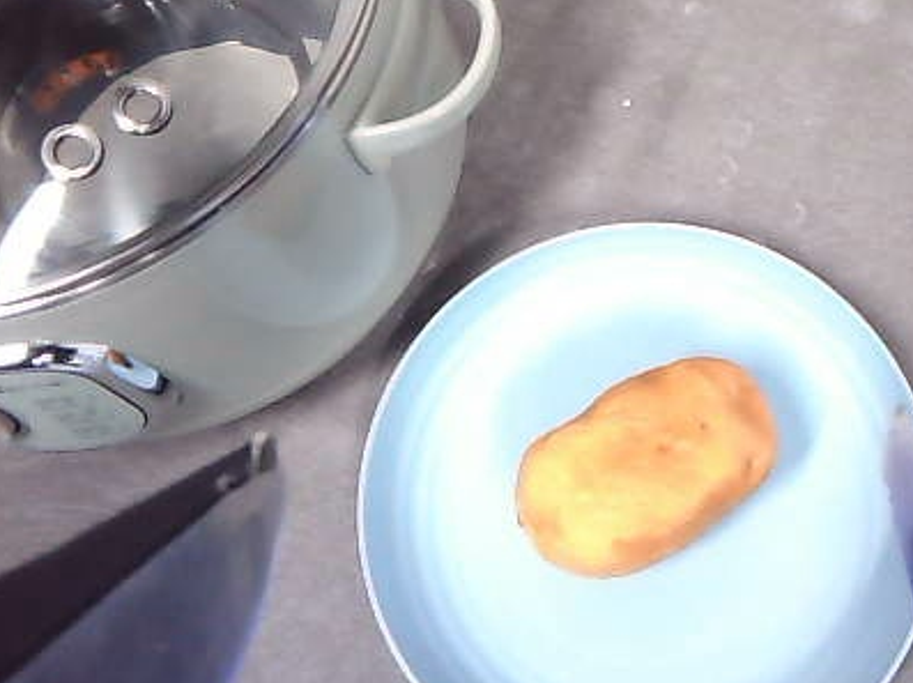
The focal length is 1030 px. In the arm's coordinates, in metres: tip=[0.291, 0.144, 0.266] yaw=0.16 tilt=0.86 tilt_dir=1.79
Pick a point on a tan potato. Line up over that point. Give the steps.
Tan potato: pixel (670, 449)
Going straight down, the gripper lands at: (633, 680)
Gap right in the picture ≈ 0.014 m
Gap up in the picture ≈ 0.063 m
Picture right, in the arm's axes = (cos(yaw), sin(yaw)) = (cos(0.16), sin(0.16)) = (0.987, 0.159)
Picture up, in the arm's axes = (-sin(yaw), cos(yaw)) = (-0.159, 0.987)
Move = gap right · picture right + gap up · picture up = 0.014 · (0.987, 0.159) + 0.063 · (-0.159, 0.987) = (0.004, 0.064) m
Target = tip + move = (0.291, 0.144) + (0.004, 0.064) = (0.295, 0.208) m
Length of the move = √(0.004² + 0.064²) = 0.064 m
Lined up before the move (within 0.02 m)? 0.064 ≥ 0.02, so no
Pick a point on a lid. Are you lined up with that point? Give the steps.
Lid: pixel (77, 65)
Going straight down, the gripper lands at: (633, 680)
Gap right in the picture ≈ -0.234 m
Gap up in the picture ≈ 0.241 m
Picture right, in the arm's axes = (cos(yaw), sin(yaw)) = (cos(0.16), sin(0.16)) = (0.987, 0.159)
Picture up, in the arm's axes = (-sin(yaw), cos(yaw)) = (-0.159, 0.987)
Move = gap right · picture right + gap up · picture up = -0.234 · (0.987, 0.159) + 0.241 · (-0.159, 0.987) = (-0.269, 0.201) m
Target = tip + move = (0.291, 0.144) + (-0.269, 0.201) = (0.022, 0.345) m
Length of the move = √((-0.269)² + 0.201²) = 0.336 m
Lined up (within 0.02 m)? 0.336 ≥ 0.02, so no
